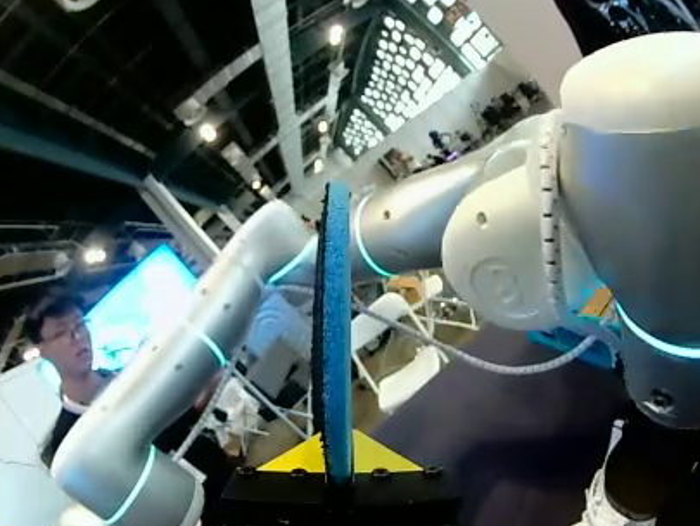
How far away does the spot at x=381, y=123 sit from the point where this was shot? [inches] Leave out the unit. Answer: 311.3
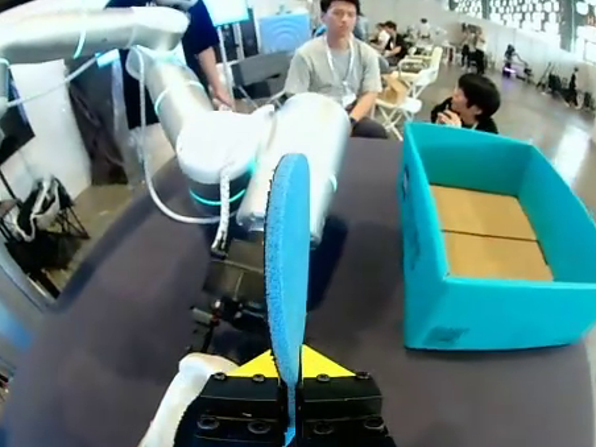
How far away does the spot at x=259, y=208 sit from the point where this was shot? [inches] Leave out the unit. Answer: 10.8
